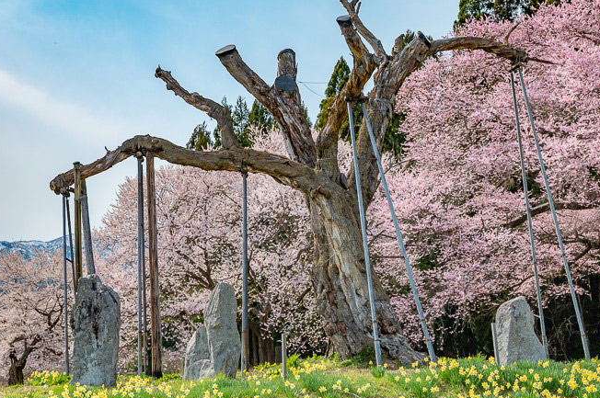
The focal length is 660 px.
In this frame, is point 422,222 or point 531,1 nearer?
point 422,222

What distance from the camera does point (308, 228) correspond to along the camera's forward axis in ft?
67.6

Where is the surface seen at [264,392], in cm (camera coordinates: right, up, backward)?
(-37, -201, -675)

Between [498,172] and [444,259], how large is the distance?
3363 mm

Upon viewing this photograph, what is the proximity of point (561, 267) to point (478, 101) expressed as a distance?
17.5 ft

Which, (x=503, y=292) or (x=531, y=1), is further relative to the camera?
(x=531, y=1)

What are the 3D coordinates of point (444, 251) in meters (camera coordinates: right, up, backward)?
(4.19, -1.53, -19.11)

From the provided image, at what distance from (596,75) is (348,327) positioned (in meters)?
8.68

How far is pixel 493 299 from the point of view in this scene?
20768 millimetres

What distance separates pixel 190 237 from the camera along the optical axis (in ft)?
70.3

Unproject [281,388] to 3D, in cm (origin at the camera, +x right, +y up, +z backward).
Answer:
(-20, -200, -686)

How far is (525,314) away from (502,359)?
30.5 inches

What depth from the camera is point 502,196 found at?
1786cm

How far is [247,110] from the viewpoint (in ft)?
132

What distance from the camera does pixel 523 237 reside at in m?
16.9

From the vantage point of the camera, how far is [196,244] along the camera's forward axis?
2138 centimetres

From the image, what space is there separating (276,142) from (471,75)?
8212 mm

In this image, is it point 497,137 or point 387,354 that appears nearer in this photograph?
point 387,354

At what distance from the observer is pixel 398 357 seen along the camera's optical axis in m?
10.1

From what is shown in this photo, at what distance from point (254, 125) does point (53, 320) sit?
12.6 metres

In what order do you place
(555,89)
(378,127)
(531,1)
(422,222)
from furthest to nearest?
(531,1)
(422,222)
(555,89)
(378,127)

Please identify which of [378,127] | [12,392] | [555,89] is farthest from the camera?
[555,89]

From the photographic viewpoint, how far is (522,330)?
9.95 m
